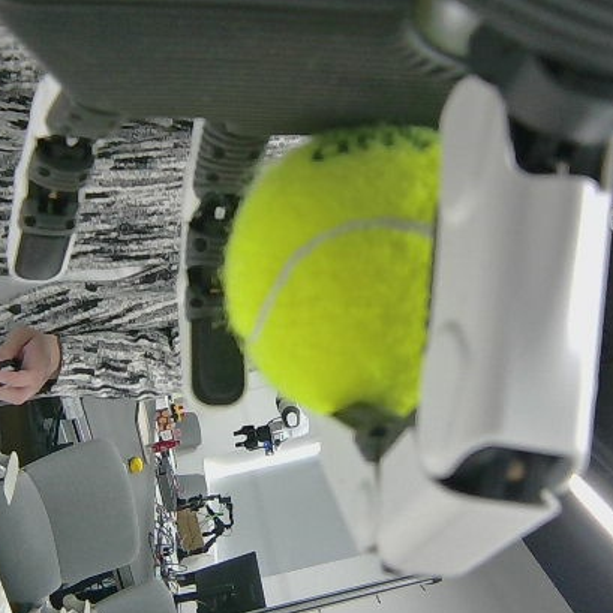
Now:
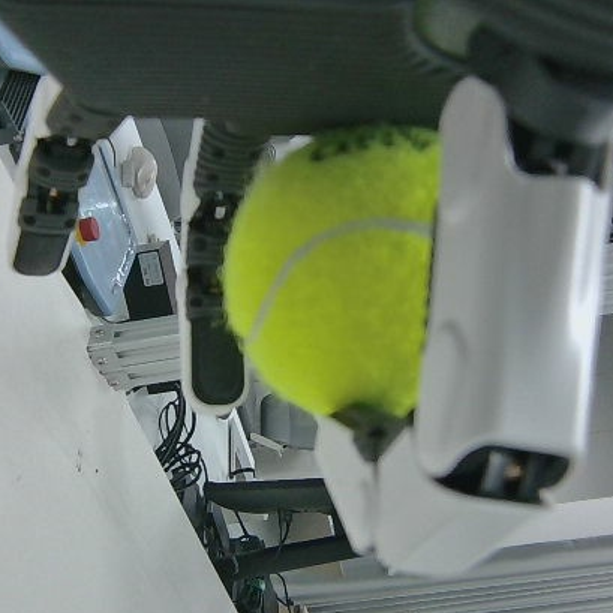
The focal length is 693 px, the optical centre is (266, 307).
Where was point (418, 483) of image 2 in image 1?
on the gripper
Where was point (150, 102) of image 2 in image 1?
on the gripper
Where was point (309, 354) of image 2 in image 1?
moved
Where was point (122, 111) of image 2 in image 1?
on the gripper
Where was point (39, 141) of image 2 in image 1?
on the gripper
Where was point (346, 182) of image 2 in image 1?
moved
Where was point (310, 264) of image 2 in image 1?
moved
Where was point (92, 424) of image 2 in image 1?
out of view
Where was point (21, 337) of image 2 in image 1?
out of view
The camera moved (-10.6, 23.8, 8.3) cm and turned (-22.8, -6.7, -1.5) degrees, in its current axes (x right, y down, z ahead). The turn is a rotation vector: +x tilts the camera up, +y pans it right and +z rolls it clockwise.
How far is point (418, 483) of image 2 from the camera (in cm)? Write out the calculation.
Same point in image 1: it moves with the camera, so can't triangulate
Estimated depth ≈ 8.8 cm
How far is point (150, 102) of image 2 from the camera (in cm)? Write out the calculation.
Same point in image 1: it moves with the camera, so can't triangulate
Estimated depth ≈ 10.4 cm
